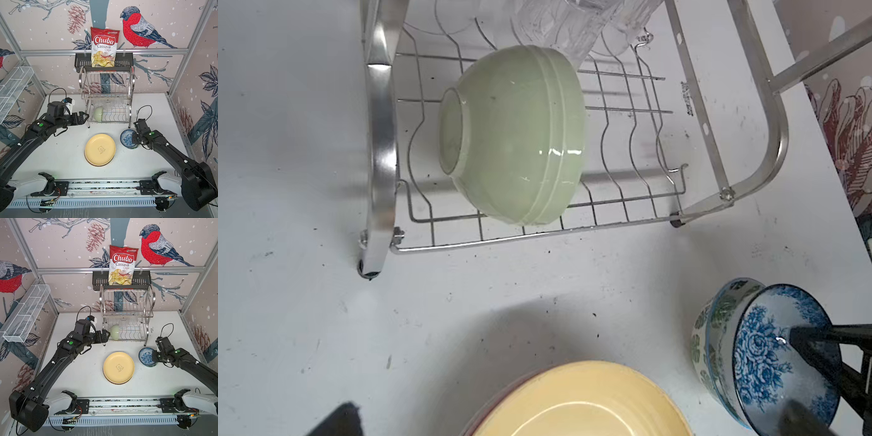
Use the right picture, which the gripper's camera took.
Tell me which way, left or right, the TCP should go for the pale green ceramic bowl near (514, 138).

left

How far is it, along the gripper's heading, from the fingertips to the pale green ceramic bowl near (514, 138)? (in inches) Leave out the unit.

6.4

